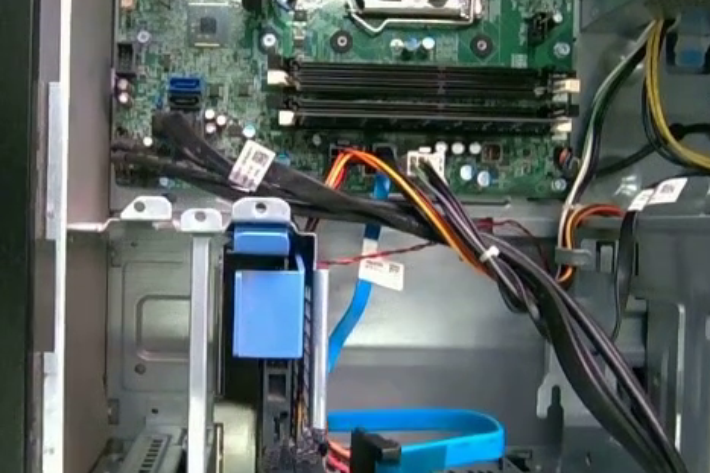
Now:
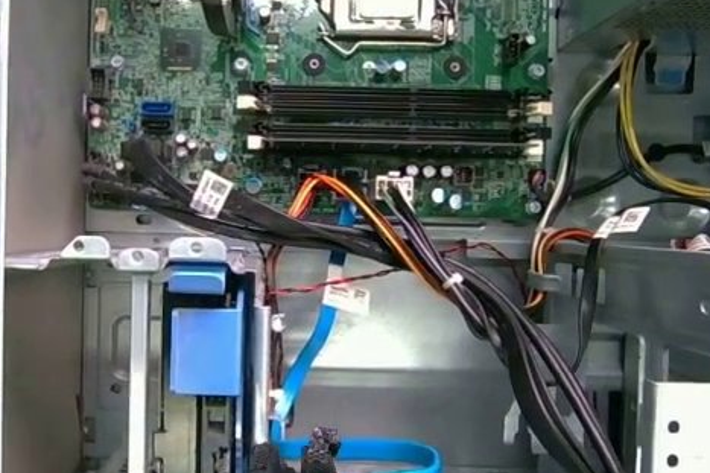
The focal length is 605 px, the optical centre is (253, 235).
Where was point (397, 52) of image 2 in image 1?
[424, 30]
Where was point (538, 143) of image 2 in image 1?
[567, 120]
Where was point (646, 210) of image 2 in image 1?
[684, 181]
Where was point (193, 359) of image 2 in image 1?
[256, 321]
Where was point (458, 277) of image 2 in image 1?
[495, 250]
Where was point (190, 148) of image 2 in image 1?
[219, 124]
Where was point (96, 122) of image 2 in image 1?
[123, 97]
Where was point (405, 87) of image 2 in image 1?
[432, 65]
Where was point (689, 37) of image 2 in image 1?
[708, 18]
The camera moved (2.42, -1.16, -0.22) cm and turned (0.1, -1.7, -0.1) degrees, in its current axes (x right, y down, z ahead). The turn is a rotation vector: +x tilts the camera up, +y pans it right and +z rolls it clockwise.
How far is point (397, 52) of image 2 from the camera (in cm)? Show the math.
In image 1: (424, 30)
Lens distortion: small
Without the rotation = (424, 30) rotated by (-0.1, 1.7, 0.1) degrees = (444, 30)
Shift in x = 444 - 397 = 47 px
Pixels from centre = 444 - 253 = 191 px
Depth = (focal length * move right - pixels from centre * move ahead) / shift = (605 * 2.42 - 191 * (-0.22)) / 47 = (1464.1 - (-42.02)) / 47 = 1506.12 / 47 = 32.0 cm
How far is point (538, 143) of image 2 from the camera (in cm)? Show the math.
In image 1: (567, 120)
Lens distortion: small
Without the rotation = (567, 120) rotated by (-0.1, 1.7, 0.1) degrees = (590, 120)
Shift in x = 590 - 538 = 52 px
Pixels from centre = 590 - 253 = 337 px
Depth = (focal length * move right - pixels from centre * move ahead) / shift = (605 * 2.42 - 337 * (-0.22)) / 52 = (1464.1 - (-74.14)) / 52 = 1538.24 / 52 = 29.6 cm
